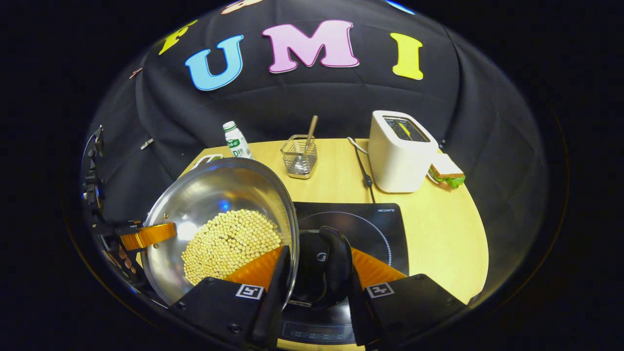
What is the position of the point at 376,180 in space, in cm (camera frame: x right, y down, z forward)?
(16.6, 0.1, 38.5)

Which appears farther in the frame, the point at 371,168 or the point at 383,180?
the point at 371,168

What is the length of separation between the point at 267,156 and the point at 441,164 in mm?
598

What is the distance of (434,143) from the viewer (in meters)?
0.25

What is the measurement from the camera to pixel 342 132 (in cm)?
71.7

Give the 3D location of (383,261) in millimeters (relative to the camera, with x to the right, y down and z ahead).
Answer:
(116, 151, 207)

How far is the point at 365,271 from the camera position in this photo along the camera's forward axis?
86 mm

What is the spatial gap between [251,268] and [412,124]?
462 millimetres

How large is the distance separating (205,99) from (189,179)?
2.244 ft

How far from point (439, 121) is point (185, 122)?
4.581ft

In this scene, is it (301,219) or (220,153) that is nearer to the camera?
(301,219)

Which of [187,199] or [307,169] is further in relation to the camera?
[307,169]

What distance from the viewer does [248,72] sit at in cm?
48.5

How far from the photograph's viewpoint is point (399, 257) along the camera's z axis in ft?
0.67

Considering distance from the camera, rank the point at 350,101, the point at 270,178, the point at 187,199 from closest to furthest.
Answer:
the point at 270,178 < the point at 187,199 < the point at 350,101

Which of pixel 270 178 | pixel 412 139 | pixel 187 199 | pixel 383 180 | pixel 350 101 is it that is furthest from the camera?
pixel 350 101

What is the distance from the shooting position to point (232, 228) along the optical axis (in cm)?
19.7

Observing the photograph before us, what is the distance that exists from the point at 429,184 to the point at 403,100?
0.47 m

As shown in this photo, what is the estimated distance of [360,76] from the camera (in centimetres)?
49.5

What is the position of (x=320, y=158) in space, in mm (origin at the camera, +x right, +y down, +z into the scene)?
(28, -83, 529)

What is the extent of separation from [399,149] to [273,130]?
24.42 inches

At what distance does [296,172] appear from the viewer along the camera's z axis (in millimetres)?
453

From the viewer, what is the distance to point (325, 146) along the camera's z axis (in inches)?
22.95
